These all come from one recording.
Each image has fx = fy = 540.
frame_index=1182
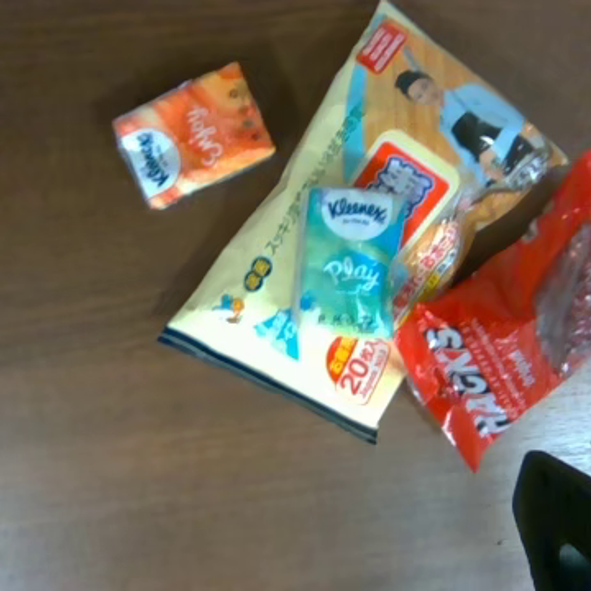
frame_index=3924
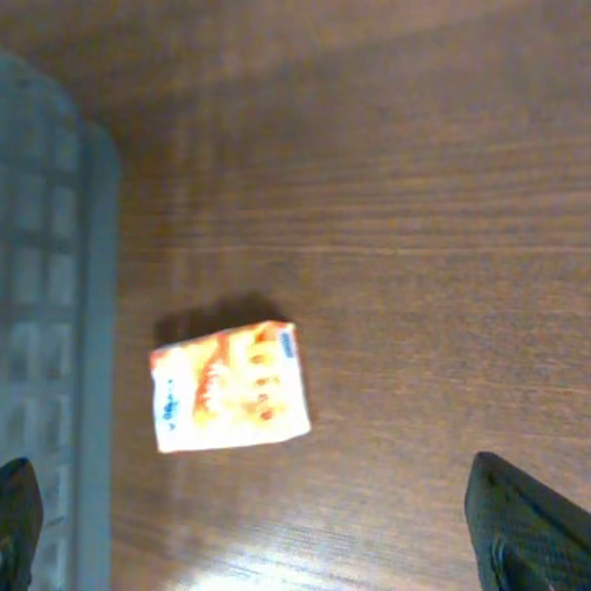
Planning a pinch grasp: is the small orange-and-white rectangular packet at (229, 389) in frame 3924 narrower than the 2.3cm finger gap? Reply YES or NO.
NO.
